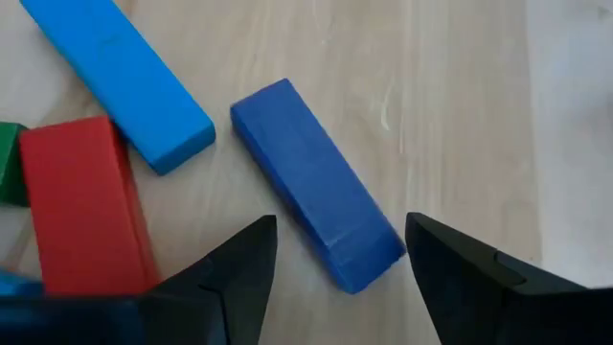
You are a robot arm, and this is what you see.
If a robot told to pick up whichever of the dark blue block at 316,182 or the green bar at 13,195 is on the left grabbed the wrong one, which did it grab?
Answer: The dark blue block
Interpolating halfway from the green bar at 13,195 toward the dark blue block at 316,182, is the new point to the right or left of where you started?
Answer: Right
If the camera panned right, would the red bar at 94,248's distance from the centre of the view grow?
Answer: Yes
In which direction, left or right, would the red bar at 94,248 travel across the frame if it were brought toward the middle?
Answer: Right
